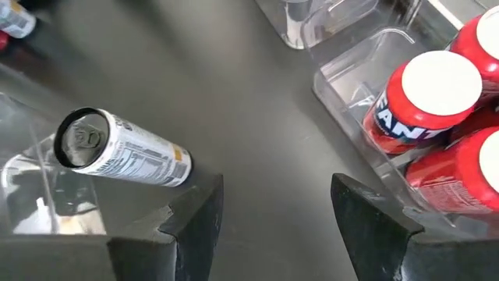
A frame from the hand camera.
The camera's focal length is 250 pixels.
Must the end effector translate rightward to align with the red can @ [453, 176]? Yep.
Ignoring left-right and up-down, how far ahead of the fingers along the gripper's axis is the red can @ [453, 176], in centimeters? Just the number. 7.8
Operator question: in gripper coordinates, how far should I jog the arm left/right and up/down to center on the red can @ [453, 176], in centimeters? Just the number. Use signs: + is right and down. 14.6, 3.8
